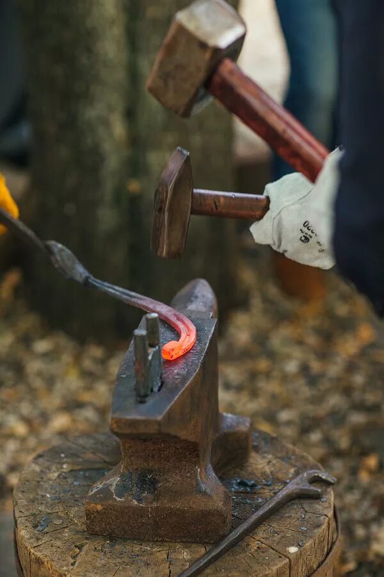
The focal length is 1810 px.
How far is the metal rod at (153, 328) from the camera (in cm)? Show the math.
Edges: (151, 313), (153, 347)
Real size ≈ 4.0 cm
Size in the image = √((153 - 151)² + (347 - 313)²) = 34 px
Depth = focal length · real size / size in the image = 1810 · 4.0 / 34 = 212.9 cm
